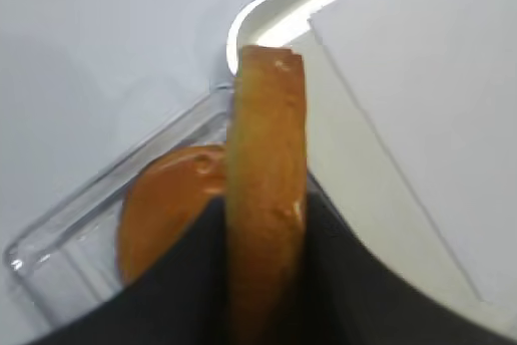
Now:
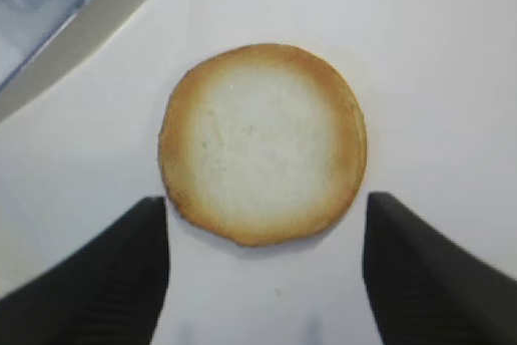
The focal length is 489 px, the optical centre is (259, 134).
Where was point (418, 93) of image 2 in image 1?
out of view
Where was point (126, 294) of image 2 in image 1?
on the gripper
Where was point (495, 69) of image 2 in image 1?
out of view
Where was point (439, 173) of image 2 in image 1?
out of view
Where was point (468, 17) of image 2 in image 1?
out of view
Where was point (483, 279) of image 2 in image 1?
on the gripper
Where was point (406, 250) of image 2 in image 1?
on the gripper
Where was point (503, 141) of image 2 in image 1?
out of view
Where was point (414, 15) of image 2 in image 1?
out of view
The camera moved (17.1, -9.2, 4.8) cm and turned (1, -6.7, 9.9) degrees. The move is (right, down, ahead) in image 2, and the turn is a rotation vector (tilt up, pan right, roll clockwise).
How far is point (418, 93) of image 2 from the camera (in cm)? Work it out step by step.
Same point in image 1: out of view, so can't triangulate
Depth ≈ 23.1 cm
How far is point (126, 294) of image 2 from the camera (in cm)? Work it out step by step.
Same point in image 1: it moves with the camera, so can't triangulate
Depth ≈ 9.0 cm
